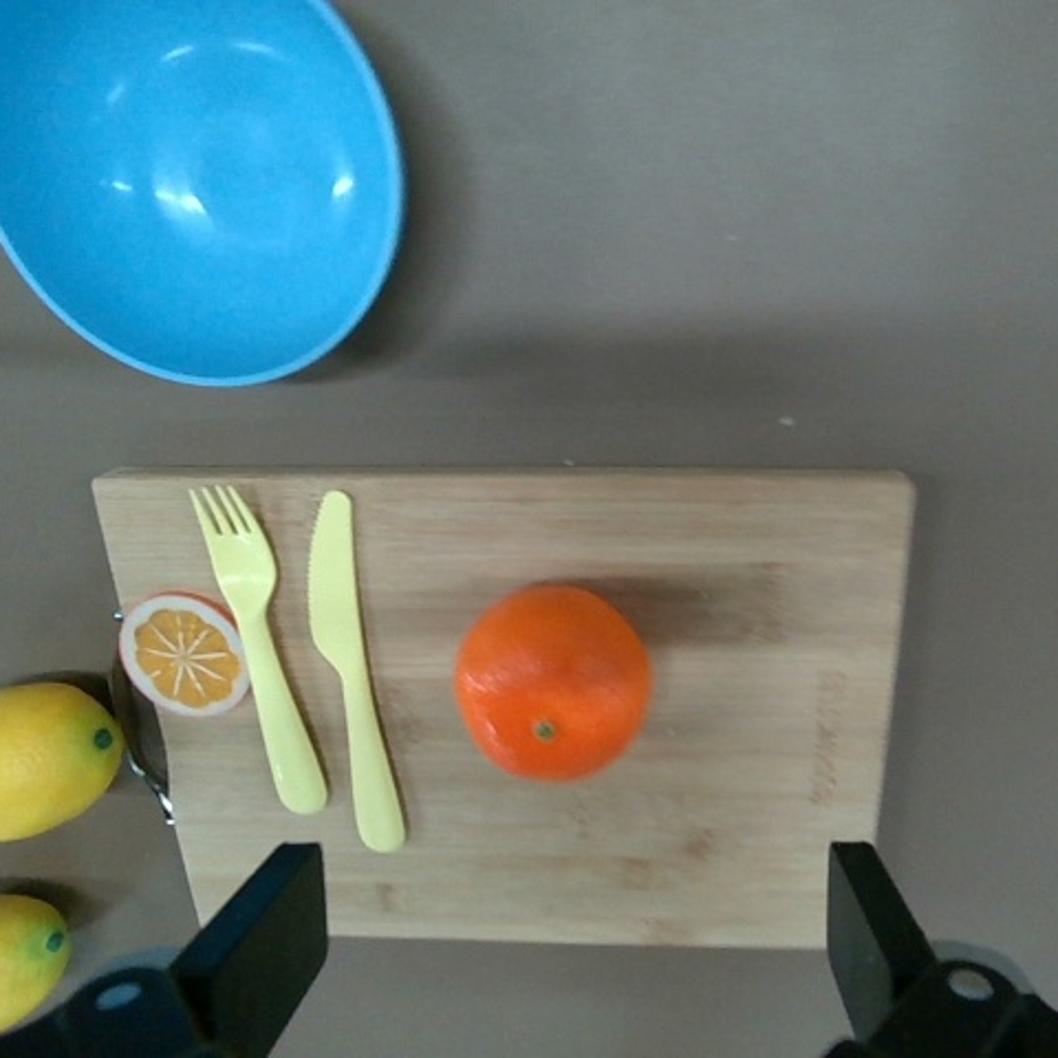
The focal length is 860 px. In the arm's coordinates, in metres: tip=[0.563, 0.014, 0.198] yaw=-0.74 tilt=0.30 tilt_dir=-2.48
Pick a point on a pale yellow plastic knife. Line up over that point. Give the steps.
Pale yellow plastic knife: pixel (333, 607)
Where the gripper would land: (629, 514)
Offset right in the image ≈ -0.123 m
Offset up in the image ≈ -0.038 m
Image right, in the arm's axes = (cos(yaw), sin(yaw)) = (cos(-0.74), sin(-0.74)) = (0.738, -0.674)
Image up, in the arm's axes = (-sin(yaw), cos(yaw)) = (0.674, 0.738)
Move = offset right × image right + offset up × image up = -0.123 × (0.738, -0.674) + (-0.038) × (0.674, 0.738) = (-0.116, 0.055) m
Target = tip + move = (0.563, 0.014) + (-0.116, 0.055) = (0.447, 0.069) m
Distance to move = √((-0.116)² + 0.055²) = 0.128 m
Lined up already (within 0.02 m)? 0.128 ≥ 0.02, so no
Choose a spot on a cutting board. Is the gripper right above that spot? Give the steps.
Cutting board: pixel (754, 578)
Where the gripper would land: (629, 514)
Offset right in the image ≈ 0.050 m
Offset up in the image ≈ -0.028 m
Image right, in the arm's axes = (cos(yaw), sin(yaw)) = (cos(-0.74), sin(-0.74)) = (0.738, -0.674)
Image up, in the arm's axes = (-sin(yaw), cos(yaw)) = (0.674, 0.738)
Move = offset right × image right + offset up × image up = 0.050 × (0.738, -0.674) + (-0.028) × (0.674, 0.738) = (0.018, -0.054) m
Target = tip + move = (0.563, 0.014) + (0.018, -0.054) = (0.581, -0.040) m
Distance to move = √(0.018² + (-0.054)²) = 0.057 m
Lined up (within 0.02 m)? 0.057 ≥ 0.02, so no
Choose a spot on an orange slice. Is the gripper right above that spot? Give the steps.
Orange slice: pixel (181, 649)
Where the gripper would land: (629, 514)
Offset right in the image ≈ -0.193 m
Offset up in the image ≈ -0.057 m
Image right, in the arm's axes = (cos(yaw), sin(yaw)) = (cos(-0.74), sin(-0.74)) = (0.738, -0.674)
Image up, in the arm's axes = (-sin(yaw), cos(yaw)) = (0.674, 0.738)
Move = offset right × image right + offset up × image up = -0.193 × (0.738, -0.674) + (-0.057) × (0.674, 0.738) = (-0.181, 0.088) m
Target = tip + move = (0.563, 0.014) + (-0.181, 0.088) = (0.382, 0.102) m
Distance to move = √((-0.181)² + 0.088²) = 0.201 m
Lined up (within 0.02 m)? 0.201 ≥ 0.02, so no
